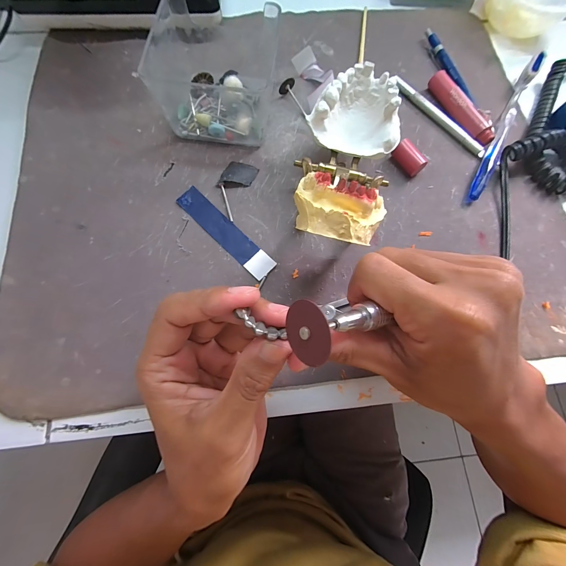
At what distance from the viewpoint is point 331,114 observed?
0.702ft

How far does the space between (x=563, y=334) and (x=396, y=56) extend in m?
0.32

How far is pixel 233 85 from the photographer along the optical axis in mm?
254

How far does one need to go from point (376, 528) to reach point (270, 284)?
1.228 ft

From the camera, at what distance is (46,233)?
0.23m

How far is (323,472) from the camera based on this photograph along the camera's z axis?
0.38 meters

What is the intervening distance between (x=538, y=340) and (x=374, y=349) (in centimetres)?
18.1

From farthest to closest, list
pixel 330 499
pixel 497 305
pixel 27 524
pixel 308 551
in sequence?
pixel 27 524
pixel 330 499
pixel 308 551
pixel 497 305

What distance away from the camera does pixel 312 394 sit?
202 mm

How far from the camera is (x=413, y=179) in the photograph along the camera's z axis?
10.00 inches

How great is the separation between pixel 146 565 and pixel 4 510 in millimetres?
443

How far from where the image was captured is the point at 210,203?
238 mm

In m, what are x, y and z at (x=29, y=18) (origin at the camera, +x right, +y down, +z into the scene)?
(-0.248, -0.259, 0.266)

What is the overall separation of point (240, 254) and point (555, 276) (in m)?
0.27

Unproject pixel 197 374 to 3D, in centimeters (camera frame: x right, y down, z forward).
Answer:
(-4.9, 5.3, 15.7)

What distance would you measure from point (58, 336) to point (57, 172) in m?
0.14

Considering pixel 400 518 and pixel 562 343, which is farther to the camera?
pixel 400 518

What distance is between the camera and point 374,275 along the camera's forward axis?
127 millimetres

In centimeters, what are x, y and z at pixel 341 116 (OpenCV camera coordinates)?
(4.8, -13.7, 22.3)

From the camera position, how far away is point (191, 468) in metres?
0.13

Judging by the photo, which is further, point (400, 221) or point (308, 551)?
point (308, 551)

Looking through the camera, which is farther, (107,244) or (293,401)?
(107,244)

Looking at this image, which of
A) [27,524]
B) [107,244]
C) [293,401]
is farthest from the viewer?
[27,524]
